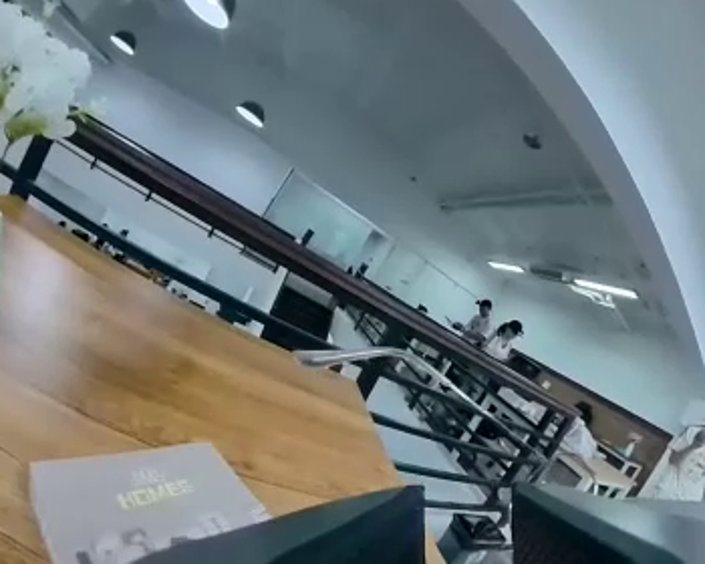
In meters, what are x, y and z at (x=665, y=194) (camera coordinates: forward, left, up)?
(1.136, -1.674, 0.615)

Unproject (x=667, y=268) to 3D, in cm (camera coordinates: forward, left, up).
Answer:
(127.9, -194.2, 19.2)

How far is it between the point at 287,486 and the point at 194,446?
0.122 m

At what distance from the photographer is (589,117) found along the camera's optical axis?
101.5 cm

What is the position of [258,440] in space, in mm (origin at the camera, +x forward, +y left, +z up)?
(396, 138, -205)

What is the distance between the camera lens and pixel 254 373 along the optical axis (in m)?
0.580

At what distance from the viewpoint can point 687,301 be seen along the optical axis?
134.9 cm

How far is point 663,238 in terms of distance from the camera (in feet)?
3.863

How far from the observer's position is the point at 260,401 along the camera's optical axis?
1.624 feet

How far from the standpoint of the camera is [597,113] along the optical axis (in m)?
0.968

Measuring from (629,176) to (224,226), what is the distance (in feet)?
5.485

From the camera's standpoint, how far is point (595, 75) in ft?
3.092

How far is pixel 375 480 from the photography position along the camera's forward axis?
41.4 centimetres

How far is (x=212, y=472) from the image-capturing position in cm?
26.1
